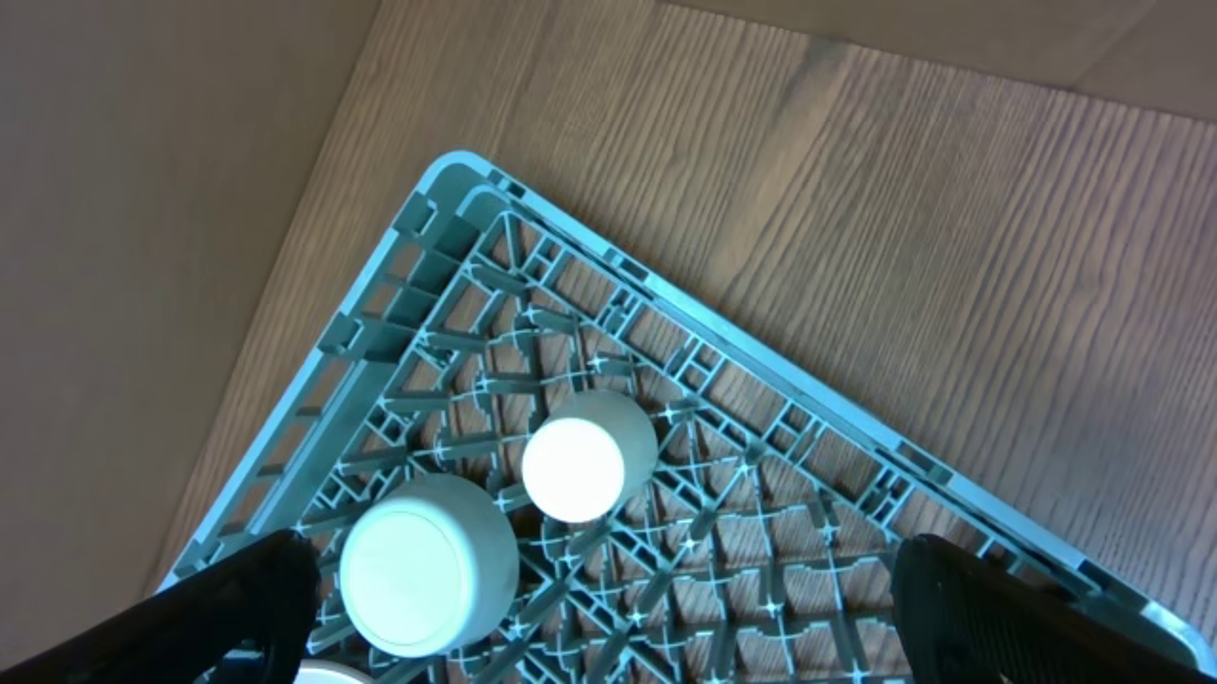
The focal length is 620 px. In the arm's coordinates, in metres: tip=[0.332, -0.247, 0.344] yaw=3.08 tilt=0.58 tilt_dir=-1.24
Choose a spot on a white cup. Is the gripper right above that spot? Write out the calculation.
White cup: at (594, 447)
Where the gripper would land: (725, 438)
Offset right in the picture ≈ -0.063 m
Offset up in the picture ≈ 0.001 m
Picture right, in the arm's axes = (cos(yaw), sin(yaw)) = (cos(3.08), sin(3.08)) = (-0.998, 0.062)
Picture up, in the arm's axes = (-sin(yaw), cos(yaw)) = (-0.062, -0.998)
Move = offset right * picture right + offset up * picture up = -0.063 * (-0.998, 0.062) + 0.001 * (-0.062, -0.998) = (0.063, -0.005) m
Target = tip + move = (0.332, -0.247) + (0.063, -0.005) = (0.395, -0.252) m
Distance to move = sqrt(0.063^2 + (-0.005)^2) = 0.063 m
Lined up (within 0.02 m)? 0.063 >= 0.02, so no
